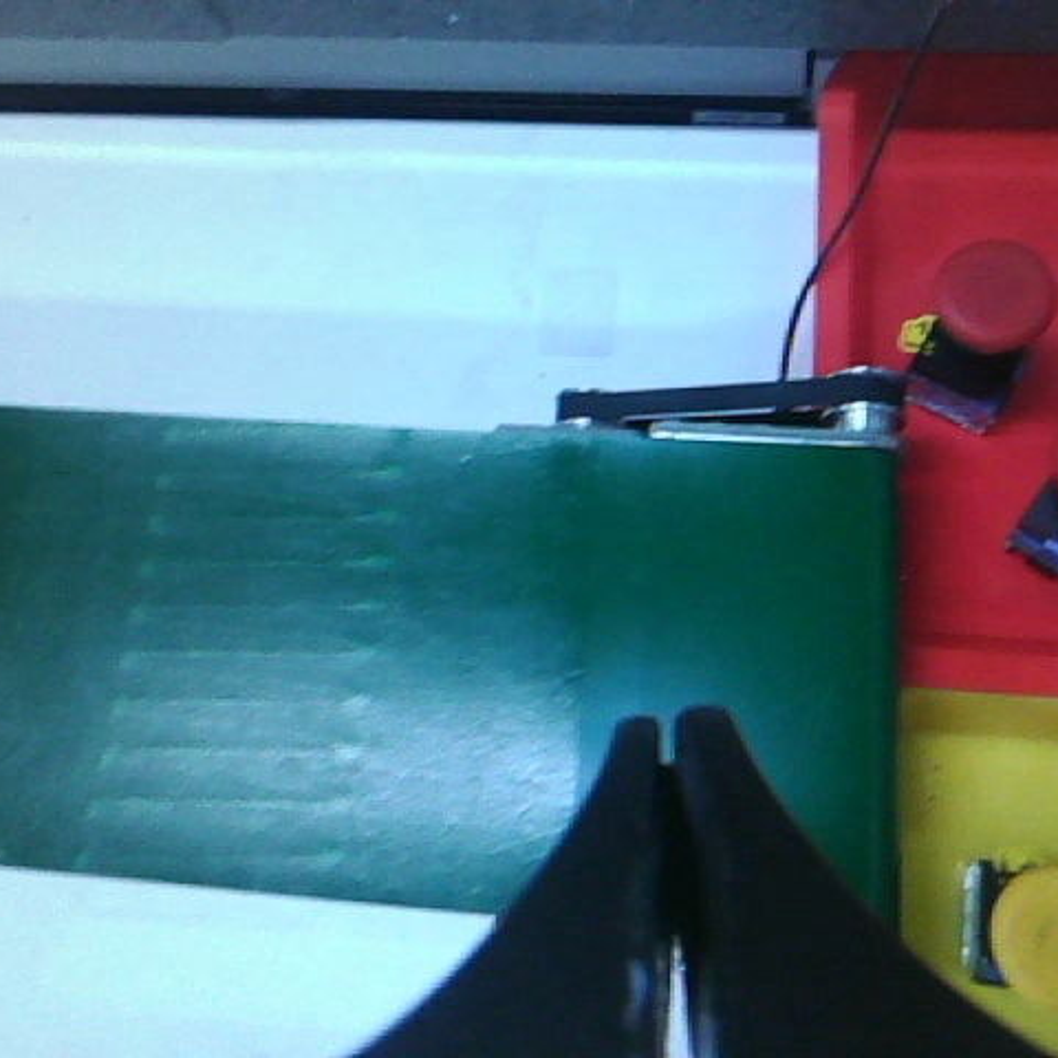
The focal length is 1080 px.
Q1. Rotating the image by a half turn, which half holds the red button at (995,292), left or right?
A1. left

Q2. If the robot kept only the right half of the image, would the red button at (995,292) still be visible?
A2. yes

